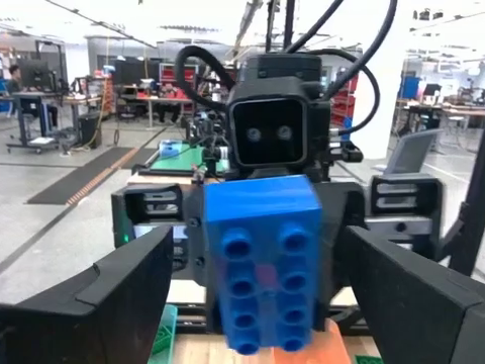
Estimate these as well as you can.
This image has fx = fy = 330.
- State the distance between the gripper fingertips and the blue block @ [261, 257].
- 0.6 centimetres
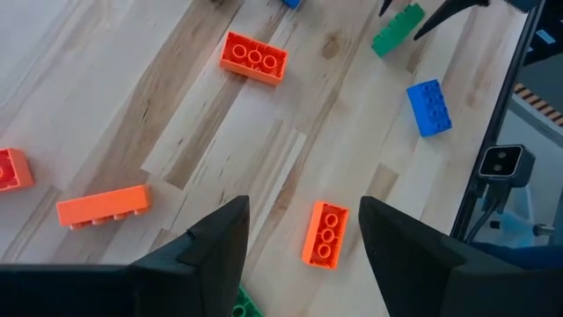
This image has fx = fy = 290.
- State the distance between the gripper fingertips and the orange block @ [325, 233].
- 20.5 centimetres
